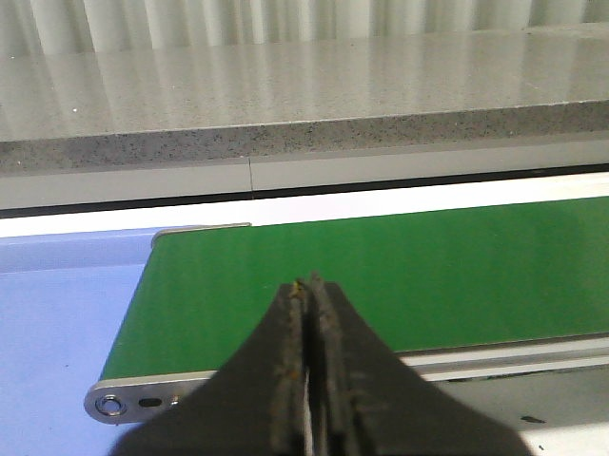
Estimate the distance between the camera and point (131, 414). Reply in plain English.
Answer: From where the picture was taken, point (131, 414) is about 24.4 cm away.
Point (387, 249) closer than point (261, 418)? (yes/no)
Answer: No
Say the depth of point (553, 365). Reply in plain English.
Answer: Relative to the camera, point (553, 365) sits at a depth of 25.3 cm.
